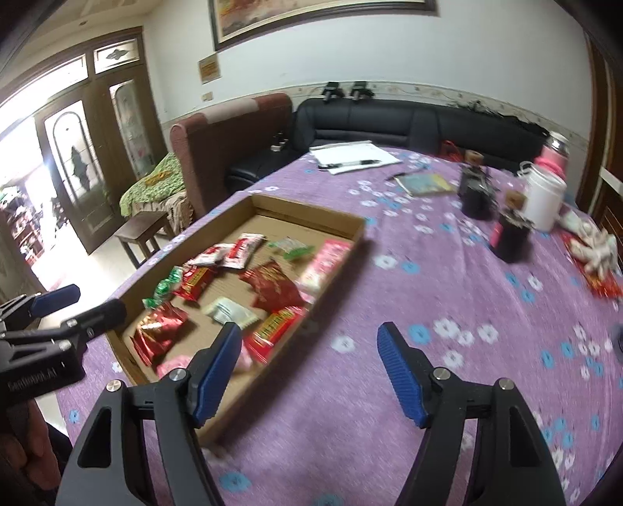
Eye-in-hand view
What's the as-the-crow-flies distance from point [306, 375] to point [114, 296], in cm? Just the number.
30.9
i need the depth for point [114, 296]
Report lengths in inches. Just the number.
10.7
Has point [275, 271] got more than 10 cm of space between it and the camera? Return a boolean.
true
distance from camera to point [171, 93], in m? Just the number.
2.027
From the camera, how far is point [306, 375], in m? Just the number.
0.188
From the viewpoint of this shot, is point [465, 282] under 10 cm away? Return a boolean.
false
